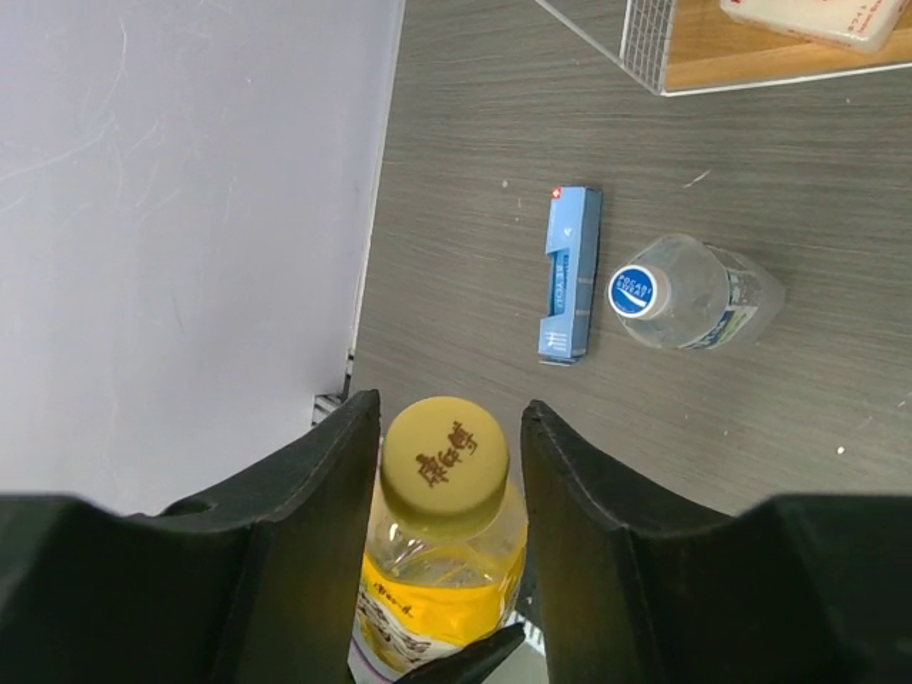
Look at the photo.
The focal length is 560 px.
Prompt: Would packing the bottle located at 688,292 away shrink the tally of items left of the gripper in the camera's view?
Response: no

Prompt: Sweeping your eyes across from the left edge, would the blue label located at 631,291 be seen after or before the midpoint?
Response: after

